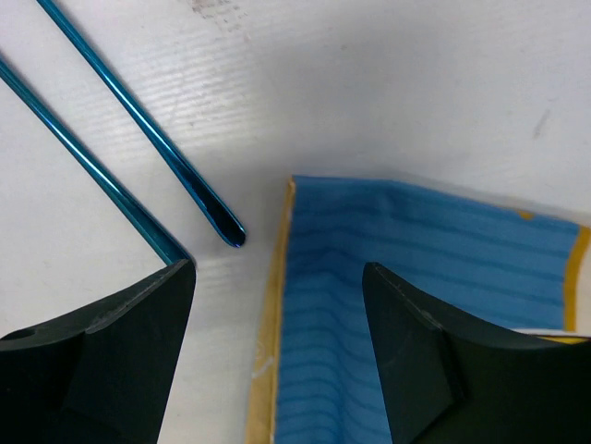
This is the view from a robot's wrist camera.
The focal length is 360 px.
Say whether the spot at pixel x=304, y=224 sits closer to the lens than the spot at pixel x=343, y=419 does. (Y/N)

Y.

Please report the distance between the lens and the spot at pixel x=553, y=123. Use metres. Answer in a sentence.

Its depth is about 0.161 m.

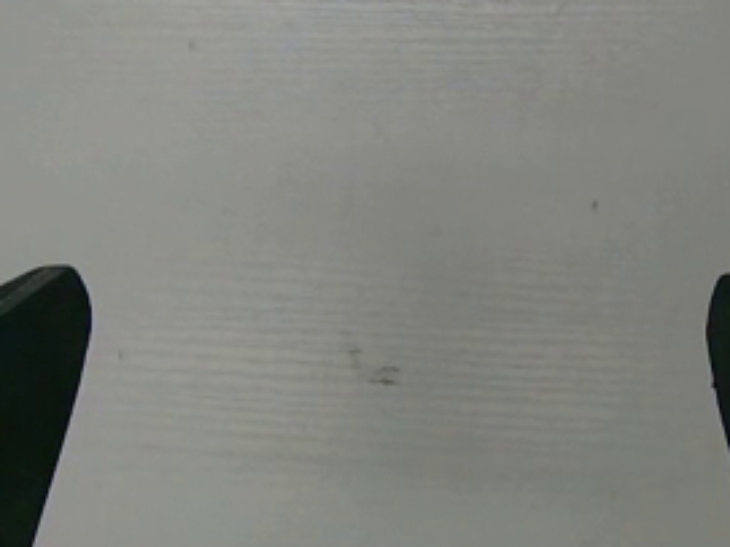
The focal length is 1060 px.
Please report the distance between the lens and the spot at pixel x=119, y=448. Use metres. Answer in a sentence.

Its depth is about 0.350 m.

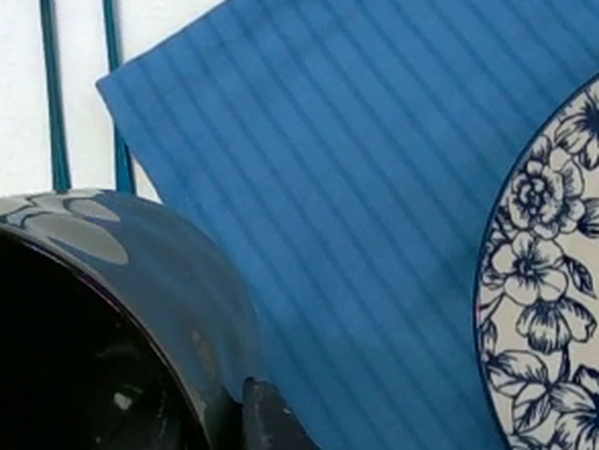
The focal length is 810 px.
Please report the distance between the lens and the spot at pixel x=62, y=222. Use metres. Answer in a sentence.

Its depth is about 0.132 m.

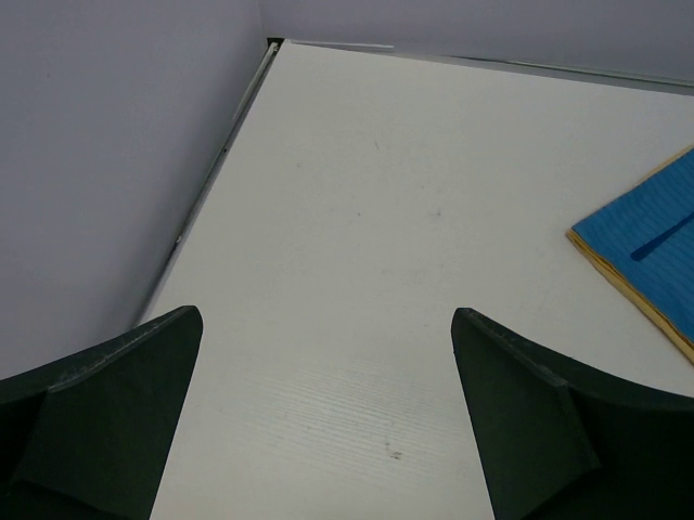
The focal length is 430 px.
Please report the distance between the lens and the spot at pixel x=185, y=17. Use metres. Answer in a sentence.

Its depth is about 0.491 m.

